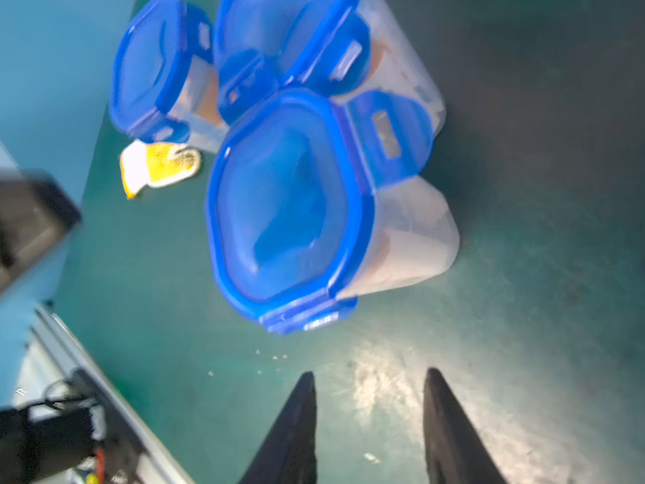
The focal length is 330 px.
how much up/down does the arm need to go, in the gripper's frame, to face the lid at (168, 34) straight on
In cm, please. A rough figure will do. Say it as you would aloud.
Nine centimetres up.
